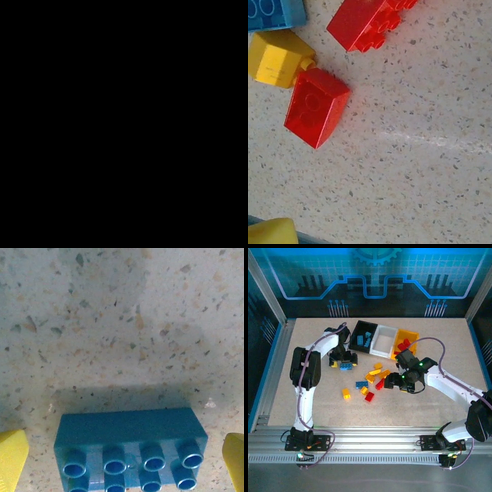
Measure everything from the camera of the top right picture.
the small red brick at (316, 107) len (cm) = 5.2
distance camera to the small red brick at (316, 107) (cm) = 20.8
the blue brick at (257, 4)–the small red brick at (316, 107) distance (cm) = 7.9
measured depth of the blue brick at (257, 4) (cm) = 20.0
